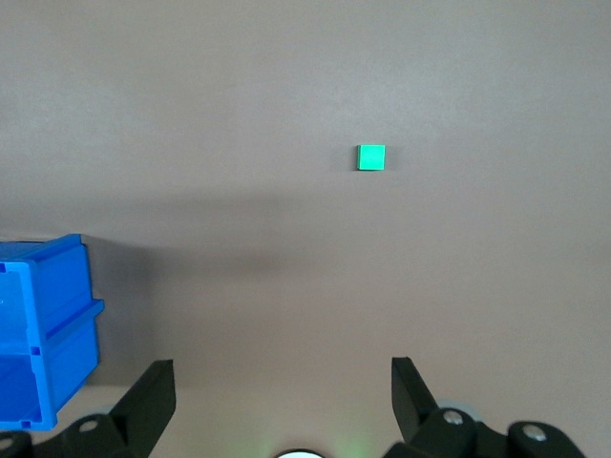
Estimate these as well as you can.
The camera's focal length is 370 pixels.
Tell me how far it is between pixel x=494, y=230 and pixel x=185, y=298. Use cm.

52.0

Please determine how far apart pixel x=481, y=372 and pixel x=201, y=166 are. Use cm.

58.9

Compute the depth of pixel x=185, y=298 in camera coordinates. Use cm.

63.1

